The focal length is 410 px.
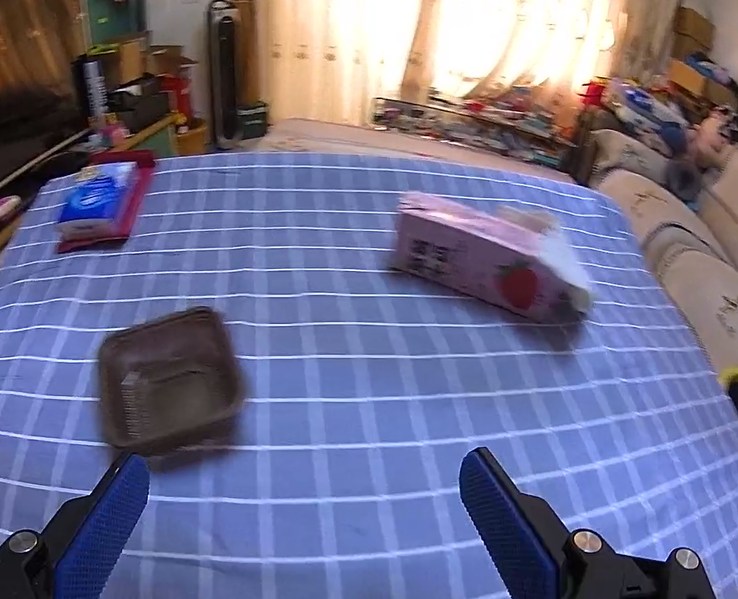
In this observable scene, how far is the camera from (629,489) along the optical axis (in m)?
0.18

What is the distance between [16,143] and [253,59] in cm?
164.7

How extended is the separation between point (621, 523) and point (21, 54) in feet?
6.40

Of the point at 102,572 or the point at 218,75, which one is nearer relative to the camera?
the point at 102,572

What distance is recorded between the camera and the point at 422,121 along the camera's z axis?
237.8cm

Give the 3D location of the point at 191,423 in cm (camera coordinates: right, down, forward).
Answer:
(-7.2, 5.1, 15.3)

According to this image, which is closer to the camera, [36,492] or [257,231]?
[36,492]

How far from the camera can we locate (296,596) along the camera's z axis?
127 millimetres

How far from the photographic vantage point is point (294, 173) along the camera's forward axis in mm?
362

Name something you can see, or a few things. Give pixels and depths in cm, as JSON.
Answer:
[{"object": "red mat", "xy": [129, 220], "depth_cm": 29.0}, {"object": "bench", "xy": [337, 575], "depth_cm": 13.7}]

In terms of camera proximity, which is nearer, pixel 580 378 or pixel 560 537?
pixel 560 537

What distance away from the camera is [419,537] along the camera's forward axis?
0.507 ft

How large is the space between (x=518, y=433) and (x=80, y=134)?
193.6 cm

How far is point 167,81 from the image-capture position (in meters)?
1.73

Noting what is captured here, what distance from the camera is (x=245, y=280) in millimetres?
263

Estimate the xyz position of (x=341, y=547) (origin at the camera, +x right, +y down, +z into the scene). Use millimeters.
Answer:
(-8, 100, 146)

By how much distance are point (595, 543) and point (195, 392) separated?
184 mm

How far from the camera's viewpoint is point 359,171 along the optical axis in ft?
1.24
